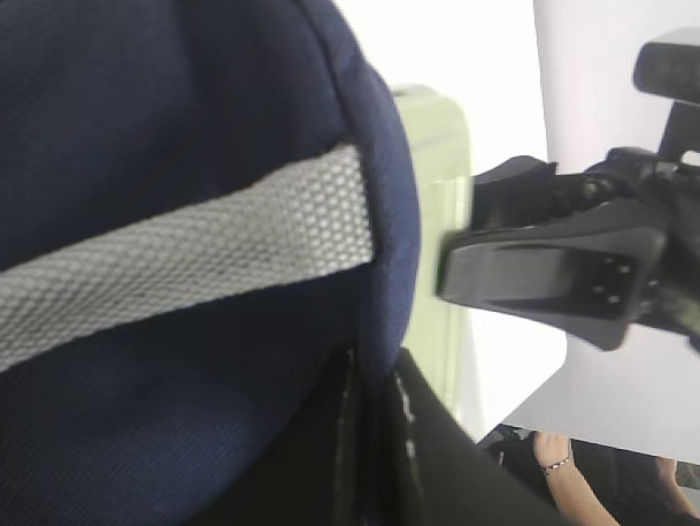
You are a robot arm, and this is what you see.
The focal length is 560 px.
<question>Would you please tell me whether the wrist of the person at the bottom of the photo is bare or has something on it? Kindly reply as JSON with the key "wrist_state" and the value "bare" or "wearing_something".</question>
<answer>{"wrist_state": "wearing_something"}</answer>
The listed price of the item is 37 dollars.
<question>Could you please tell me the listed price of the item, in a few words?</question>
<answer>37 dollars</answer>
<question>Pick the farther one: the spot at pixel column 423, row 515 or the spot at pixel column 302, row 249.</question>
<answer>The more distant is the spot at pixel column 302, row 249.</answer>
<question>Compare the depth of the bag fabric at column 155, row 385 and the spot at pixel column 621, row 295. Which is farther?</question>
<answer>The spot at pixel column 621, row 295 is farther.</answer>
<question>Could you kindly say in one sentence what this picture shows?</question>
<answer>It shows a close view of navy fabric with a grey strip, next to a pale green object on a white surface and black mechanical parts at the right.</answer>
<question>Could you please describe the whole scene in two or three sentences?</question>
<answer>A navy blue fabric item with a light grey woven strip across it fills the left side of the view, partly hiding a pale green object on a white surface. Black mechanical parts come in from the right. At the bottom, a person's forearm with a bracelet can be seen against something dark.</answer>
